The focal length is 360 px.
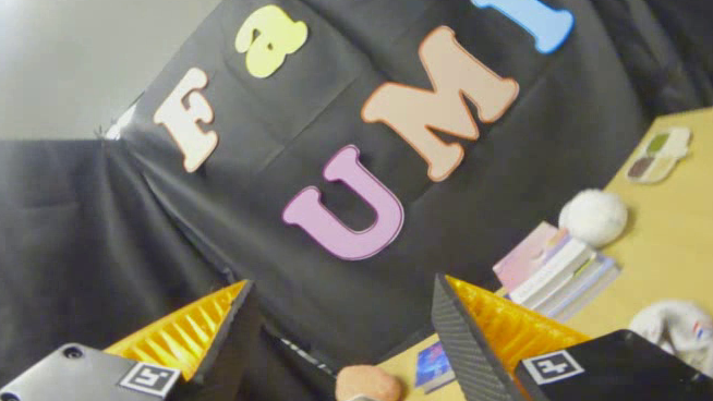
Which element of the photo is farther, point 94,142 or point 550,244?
point 94,142

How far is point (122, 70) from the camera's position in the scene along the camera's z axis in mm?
1297

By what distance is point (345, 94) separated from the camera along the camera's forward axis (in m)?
0.990

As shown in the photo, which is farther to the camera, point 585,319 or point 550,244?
point 550,244

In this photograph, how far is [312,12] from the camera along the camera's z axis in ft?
3.213

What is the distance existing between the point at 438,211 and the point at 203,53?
100.5 cm

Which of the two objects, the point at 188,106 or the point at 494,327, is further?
the point at 188,106

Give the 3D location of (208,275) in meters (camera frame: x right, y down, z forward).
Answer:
(-0.481, 0.299, 1.100)

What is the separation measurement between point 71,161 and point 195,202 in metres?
0.524

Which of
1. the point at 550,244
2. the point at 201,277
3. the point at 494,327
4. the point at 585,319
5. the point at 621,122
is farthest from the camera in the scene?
the point at 201,277

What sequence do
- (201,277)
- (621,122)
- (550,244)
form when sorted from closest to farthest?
1. (550,244)
2. (621,122)
3. (201,277)

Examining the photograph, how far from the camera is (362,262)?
1.054 m

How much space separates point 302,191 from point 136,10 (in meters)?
1.349

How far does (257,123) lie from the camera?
1.073 meters

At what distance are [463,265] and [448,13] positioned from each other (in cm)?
84.3

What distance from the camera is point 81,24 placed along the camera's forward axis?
45.01 inches

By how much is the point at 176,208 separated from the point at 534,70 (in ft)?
4.162

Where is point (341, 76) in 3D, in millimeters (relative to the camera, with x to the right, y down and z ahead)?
(-42, -411, 984)

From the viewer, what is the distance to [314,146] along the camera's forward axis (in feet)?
3.399

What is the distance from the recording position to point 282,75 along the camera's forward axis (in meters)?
1.032

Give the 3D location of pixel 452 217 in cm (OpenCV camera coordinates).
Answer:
(26.8, 6.0, 97.7)

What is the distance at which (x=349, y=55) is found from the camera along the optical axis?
0.969 m

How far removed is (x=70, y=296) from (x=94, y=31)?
4.603 feet
